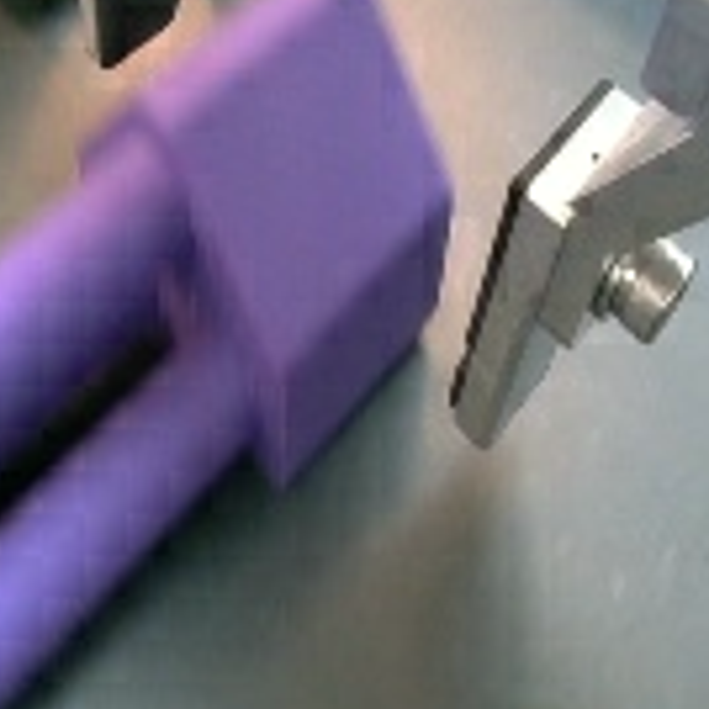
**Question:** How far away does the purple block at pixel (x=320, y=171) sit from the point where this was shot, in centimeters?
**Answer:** The camera is 12.4 cm from the purple block at pixel (x=320, y=171).

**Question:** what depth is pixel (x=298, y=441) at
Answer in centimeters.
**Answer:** 13.5 cm or so.

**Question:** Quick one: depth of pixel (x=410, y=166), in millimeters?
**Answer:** Roughly 134 mm from the viewpoint.

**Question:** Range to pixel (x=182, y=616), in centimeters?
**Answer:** Depth: 13.0 cm.

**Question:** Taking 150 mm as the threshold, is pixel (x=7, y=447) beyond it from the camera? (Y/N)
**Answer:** N

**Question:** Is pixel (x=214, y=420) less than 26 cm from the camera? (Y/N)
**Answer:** Y

